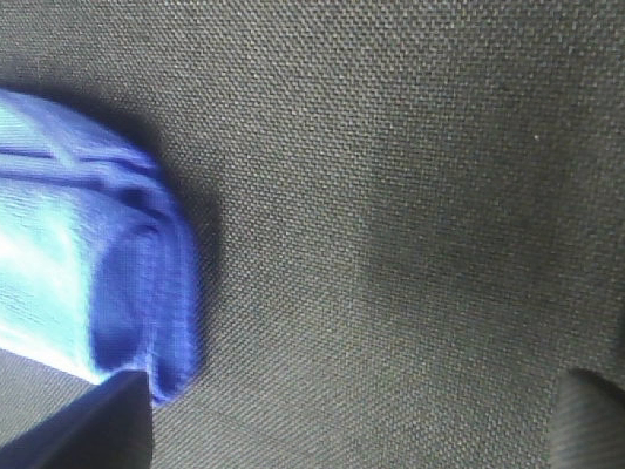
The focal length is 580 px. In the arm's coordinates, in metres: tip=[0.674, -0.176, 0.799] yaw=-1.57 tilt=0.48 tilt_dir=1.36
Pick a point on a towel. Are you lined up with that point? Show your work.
Towel: pixel (88, 255)
Spot straight below the gripper: (421, 341)
Offset right in the image ≈ -0.095 m
Offset up in the image ≈ 0.016 m
Image right, in the arm's axes = (cos(yaw), sin(yaw)) = (cos(-1.57), sin(-1.57)) = (0.001, -1.000)
Image up, in the arm's axes = (-sin(yaw), cos(yaw)) = (1.000, 0.001)
Move = offset right × image right + offset up × image up = -0.095 × (0.001, -1.000) + 0.016 × (1.000, 0.001) = (0.016, 0.095) m
Goal = tip + move = (0.674, -0.176) + (0.016, 0.095) = (0.690, -0.081) m
Distance to move = √(0.016² + 0.095²) = 0.096 m
Lined up (within 0.02 m)? 0.096 ≥ 0.02, so no
